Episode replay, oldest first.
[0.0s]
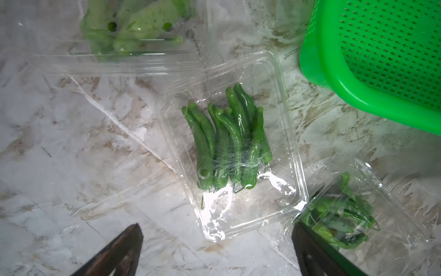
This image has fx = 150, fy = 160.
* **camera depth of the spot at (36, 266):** 25 centimetres
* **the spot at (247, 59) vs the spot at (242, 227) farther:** The spot at (242, 227)
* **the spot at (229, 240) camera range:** 25 centimetres
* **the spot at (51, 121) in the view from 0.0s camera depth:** 21 centimetres
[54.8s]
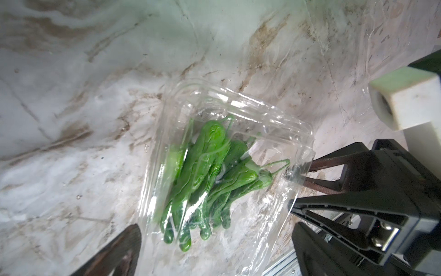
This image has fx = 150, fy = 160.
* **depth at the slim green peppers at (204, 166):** 13 centimetres
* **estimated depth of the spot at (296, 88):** 20 centimetres
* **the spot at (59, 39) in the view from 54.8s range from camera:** 10 centimetres
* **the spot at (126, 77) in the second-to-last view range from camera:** 20 centimetres
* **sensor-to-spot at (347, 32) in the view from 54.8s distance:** 21 centimetres
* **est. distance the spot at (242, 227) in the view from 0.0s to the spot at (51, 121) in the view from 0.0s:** 31 centimetres
